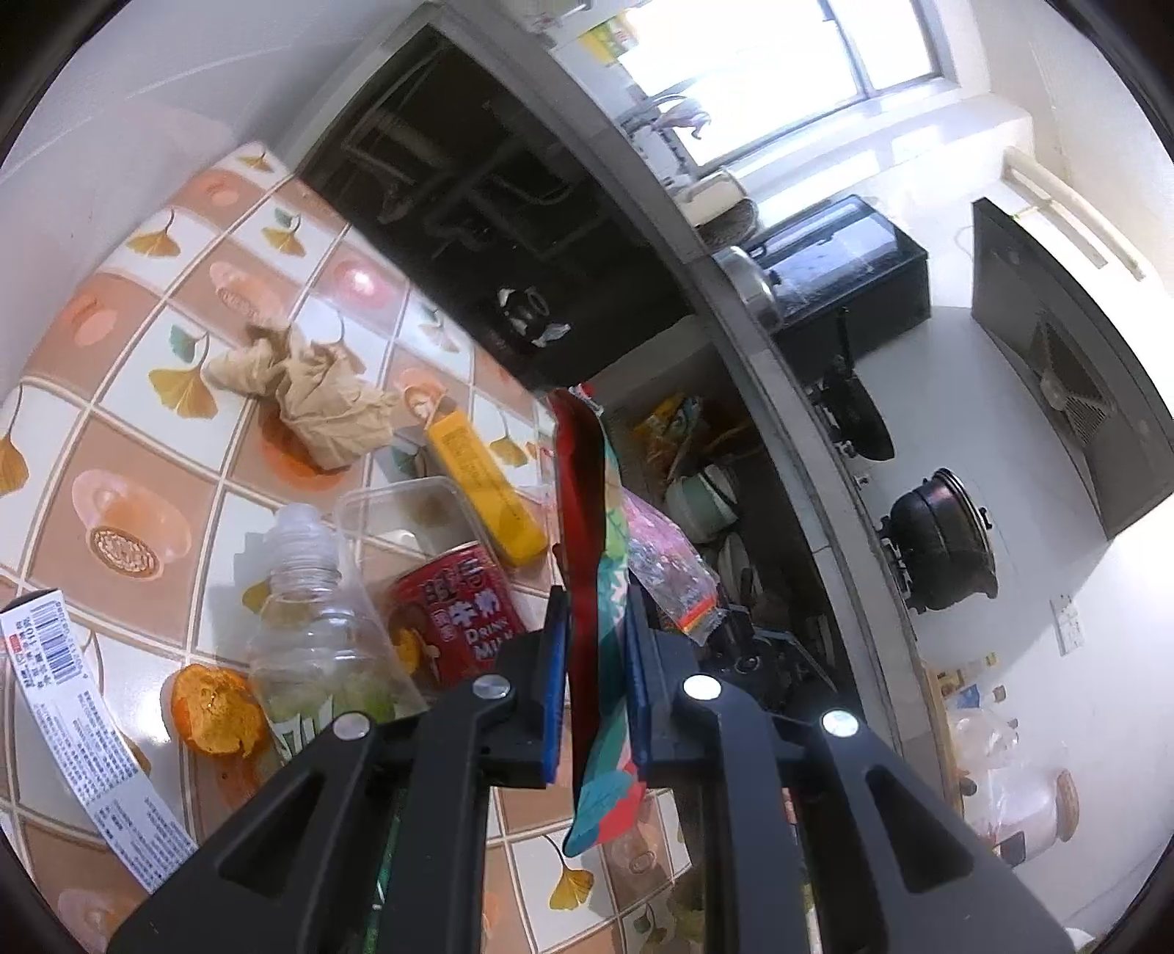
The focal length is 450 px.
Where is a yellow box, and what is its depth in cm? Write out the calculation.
Position in the image: (462, 452)
Opposite edges: (439, 419), (533, 559)
Size in the image = sqrt((533 - 439)**2 + (559 - 419)**2) = 169 px
Actual size ~ 11.3 cm
Depth = focal length * actual size / size in the image = 450 * 11.3 / 169 = 30.1 cm
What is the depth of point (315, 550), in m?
0.181
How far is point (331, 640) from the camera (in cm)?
16.3
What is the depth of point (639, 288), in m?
1.279
